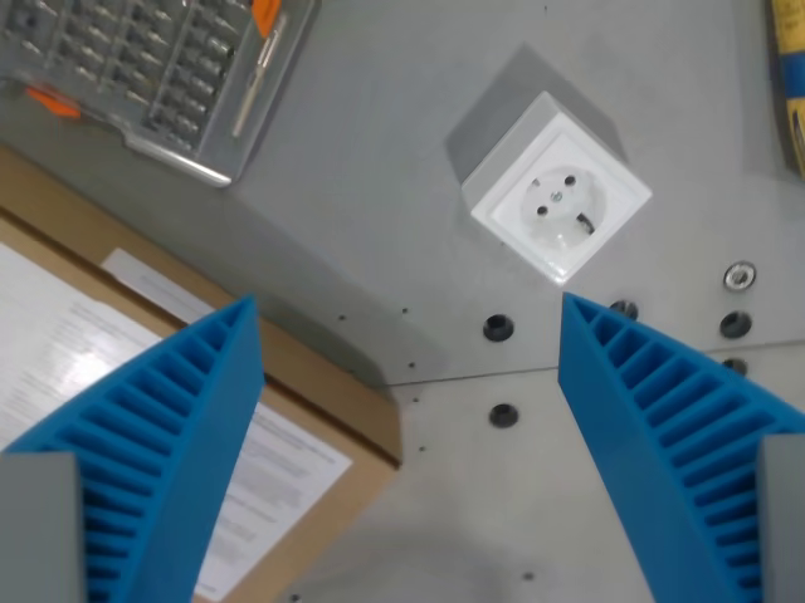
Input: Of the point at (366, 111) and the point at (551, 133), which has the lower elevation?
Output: the point at (366, 111)
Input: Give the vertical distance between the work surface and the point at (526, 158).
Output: 43 mm
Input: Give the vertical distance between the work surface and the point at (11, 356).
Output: 58 mm
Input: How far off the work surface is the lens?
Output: 389 mm
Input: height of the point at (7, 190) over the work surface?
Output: 38 mm
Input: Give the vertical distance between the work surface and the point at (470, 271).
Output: 0 mm
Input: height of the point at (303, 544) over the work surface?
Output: 59 mm
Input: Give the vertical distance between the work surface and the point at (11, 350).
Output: 59 mm
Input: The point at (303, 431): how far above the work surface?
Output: 61 mm
